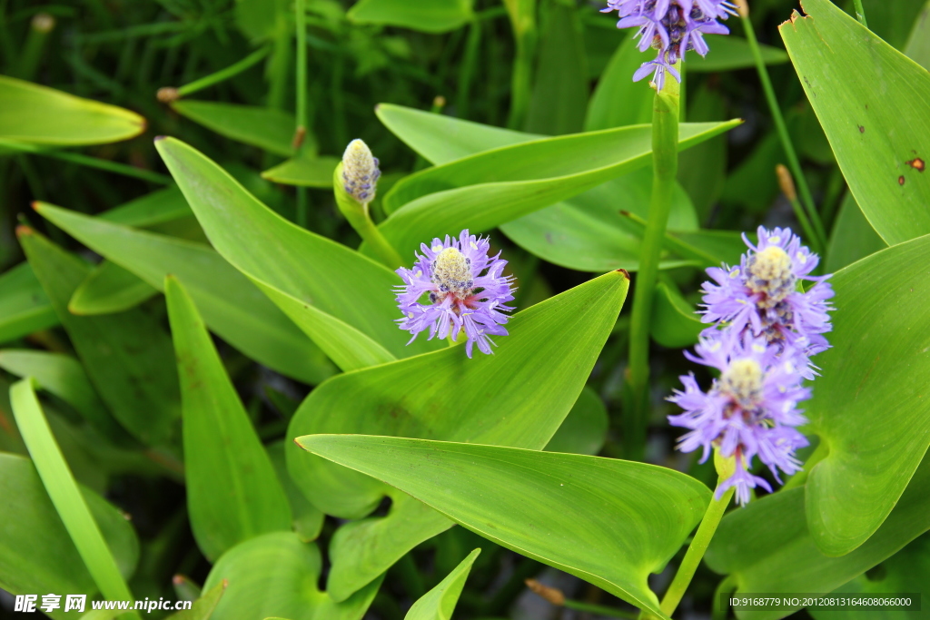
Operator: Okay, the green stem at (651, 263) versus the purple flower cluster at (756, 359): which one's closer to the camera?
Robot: The purple flower cluster
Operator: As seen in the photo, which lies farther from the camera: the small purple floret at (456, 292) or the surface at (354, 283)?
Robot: The surface at (354, 283)
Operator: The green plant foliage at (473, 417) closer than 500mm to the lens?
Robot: Yes
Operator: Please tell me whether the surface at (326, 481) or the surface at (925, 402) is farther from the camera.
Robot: The surface at (326, 481)
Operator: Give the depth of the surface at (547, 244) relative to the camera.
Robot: About 431mm
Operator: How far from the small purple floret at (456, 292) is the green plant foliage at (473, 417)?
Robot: About 64mm
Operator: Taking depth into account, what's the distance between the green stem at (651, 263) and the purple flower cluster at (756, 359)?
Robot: About 143mm
